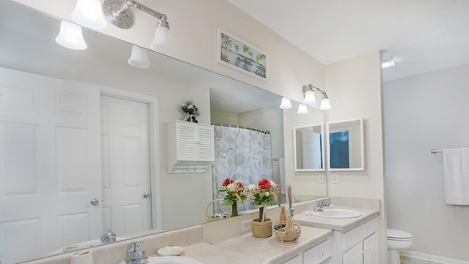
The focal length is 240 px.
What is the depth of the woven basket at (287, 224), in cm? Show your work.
Opposite edges: (286, 205), (286, 242)
Actual size ≈ 23.6 cm
Size in pixels = 242 - 205 = 37 px
Depth = focal length * actual size / size in pixels = 240 * 23.6 / 37 = 153.1 cm
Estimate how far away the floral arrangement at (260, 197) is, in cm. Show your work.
Opposite edges: (249, 184), (264, 220)
Actual size ≈ 27.9 cm
Size in pixels = sqrt((264 - 249)^2 + (220 - 184)^2) = 39 px
Depth = focal length * actual size / size in pixels = 240 * 27.9 / 39 = 171.7 cm
